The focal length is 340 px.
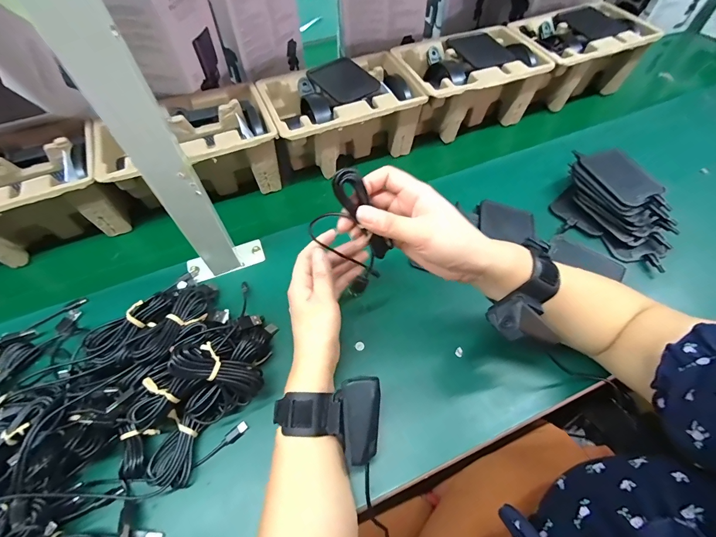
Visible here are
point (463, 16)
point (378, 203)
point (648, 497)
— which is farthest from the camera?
point (463, 16)

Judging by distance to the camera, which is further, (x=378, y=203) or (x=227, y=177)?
(x=227, y=177)

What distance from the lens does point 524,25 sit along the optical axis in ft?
1.995

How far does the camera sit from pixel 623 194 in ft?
1.527

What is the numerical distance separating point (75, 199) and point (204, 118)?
20.1 cm

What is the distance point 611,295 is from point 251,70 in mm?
621

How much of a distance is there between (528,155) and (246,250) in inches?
19.48

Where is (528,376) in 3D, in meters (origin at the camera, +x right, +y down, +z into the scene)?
(0.196, 0.124, 0.390)

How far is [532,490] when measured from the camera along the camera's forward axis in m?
0.362

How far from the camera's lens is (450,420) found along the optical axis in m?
0.392

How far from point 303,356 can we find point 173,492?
184 millimetres

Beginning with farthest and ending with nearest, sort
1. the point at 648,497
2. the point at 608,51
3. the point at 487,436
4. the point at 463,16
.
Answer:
the point at 463,16 > the point at 608,51 > the point at 487,436 > the point at 648,497

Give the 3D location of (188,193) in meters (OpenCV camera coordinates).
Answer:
(-0.168, -0.075, 0.337)

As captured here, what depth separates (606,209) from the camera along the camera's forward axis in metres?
0.470

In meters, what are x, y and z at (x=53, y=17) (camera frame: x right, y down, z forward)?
(-0.192, -0.157, 0.214)

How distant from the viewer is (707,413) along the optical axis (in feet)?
0.727

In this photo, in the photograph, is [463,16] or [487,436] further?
[463,16]

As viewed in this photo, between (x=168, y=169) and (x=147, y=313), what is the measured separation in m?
0.149

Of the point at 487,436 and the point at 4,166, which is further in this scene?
the point at 4,166

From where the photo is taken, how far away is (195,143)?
0.440 m

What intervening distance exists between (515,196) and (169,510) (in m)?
0.633

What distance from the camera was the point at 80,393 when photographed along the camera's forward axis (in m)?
0.336

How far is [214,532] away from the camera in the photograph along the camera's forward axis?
326 mm
